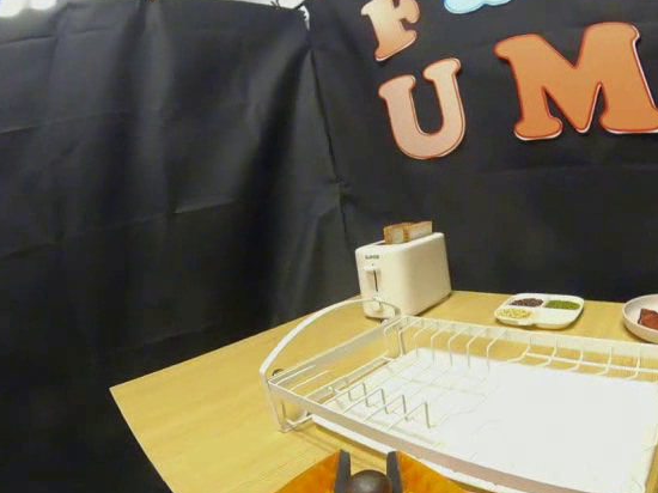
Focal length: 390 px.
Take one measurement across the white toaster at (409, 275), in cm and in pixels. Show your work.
Actual size: about 18.3 cm
Edges: (359, 284), (448, 269)
Size in the image = sqrt((448 - 359)^2 + (284 - 269)^2) = 90 px
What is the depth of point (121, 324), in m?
0.854
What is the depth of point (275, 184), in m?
1.071
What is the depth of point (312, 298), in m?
1.169
